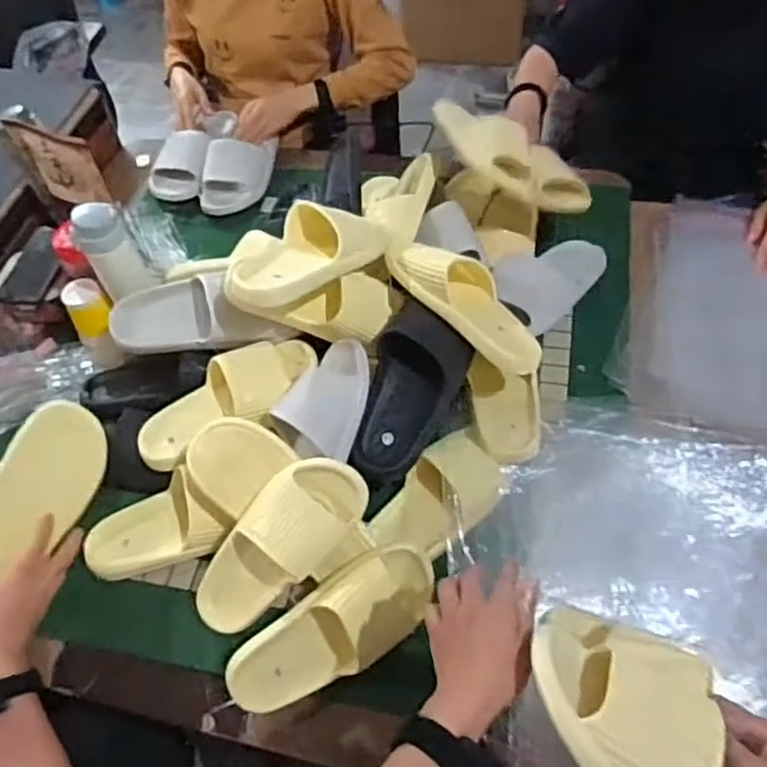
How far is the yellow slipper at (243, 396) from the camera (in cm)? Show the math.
Edges: (156, 471), (293, 339)
True size parallel to the image plane ≈ 24.2 cm
Size in pixels = √((293 - 156)² + (471 - 339)²) = 190 px
Focal length ≈ 680 px
Depth = focal length · true size / size in pixels = 680 · 24.2 / 190 = 86.6 cm
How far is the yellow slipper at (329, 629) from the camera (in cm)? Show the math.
Edges: (238, 705), (431, 561)
True size parallel to the image plane ≈ 25.6 cm
Size in pixels = √((431 - 238)² + (705 - 561)²) = 241 px
Depth = focal length · true size / size in pixels = 680 · 25.6 / 241 = 72.2 cm
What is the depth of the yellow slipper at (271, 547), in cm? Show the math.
Edges: (345, 463), (219, 633)
True size parallel to the image plane ≈ 23.4 cm
Size in pixels = √((345 - 219)² + (633 - 463)²) = 212 px
Depth = focal length · true size / size in pixels = 680 · 23.4 / 212 = 75.1 cm
